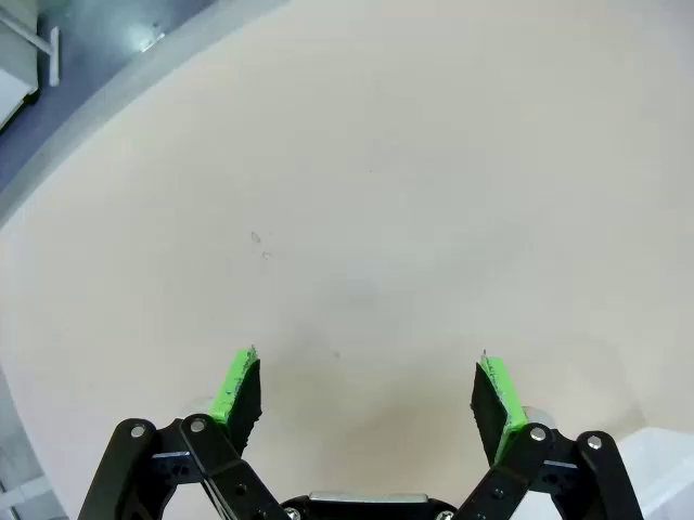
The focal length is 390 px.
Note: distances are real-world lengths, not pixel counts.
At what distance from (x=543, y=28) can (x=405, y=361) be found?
0.888 feet

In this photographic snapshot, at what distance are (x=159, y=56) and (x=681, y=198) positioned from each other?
1.627 m

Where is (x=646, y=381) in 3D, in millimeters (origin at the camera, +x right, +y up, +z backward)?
(207, -80, -207)

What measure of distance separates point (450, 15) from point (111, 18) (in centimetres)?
188.1

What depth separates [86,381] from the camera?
0.266 m

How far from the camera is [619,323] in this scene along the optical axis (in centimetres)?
21.5

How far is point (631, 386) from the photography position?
20.8cm

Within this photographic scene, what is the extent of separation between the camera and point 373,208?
0.245m

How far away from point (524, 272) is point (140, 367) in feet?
0.903

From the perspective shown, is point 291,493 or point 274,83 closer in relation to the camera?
point 291,493

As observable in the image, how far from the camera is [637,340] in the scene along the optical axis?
0.211 metres

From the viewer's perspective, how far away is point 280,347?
0.804 feet

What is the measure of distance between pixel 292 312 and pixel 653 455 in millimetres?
284

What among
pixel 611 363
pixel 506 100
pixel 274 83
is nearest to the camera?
pixel 611 363

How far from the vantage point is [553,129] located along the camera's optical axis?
0.233 meters

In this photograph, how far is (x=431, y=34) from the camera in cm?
25.2

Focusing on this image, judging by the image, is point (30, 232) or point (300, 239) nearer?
point (300, 239)

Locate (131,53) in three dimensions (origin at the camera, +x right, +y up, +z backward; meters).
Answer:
(-0.891, 0.879, -1.291)

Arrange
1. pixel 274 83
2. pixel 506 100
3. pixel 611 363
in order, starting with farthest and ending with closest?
pixel 274 83, pixel 506 100, pixel 611 363

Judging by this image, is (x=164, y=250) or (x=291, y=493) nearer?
(x=291, y=493)

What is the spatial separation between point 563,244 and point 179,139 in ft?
0.930

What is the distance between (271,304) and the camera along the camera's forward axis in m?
0.249

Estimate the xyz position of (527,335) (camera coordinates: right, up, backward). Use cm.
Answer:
(11.2, -4.3, -22.4)
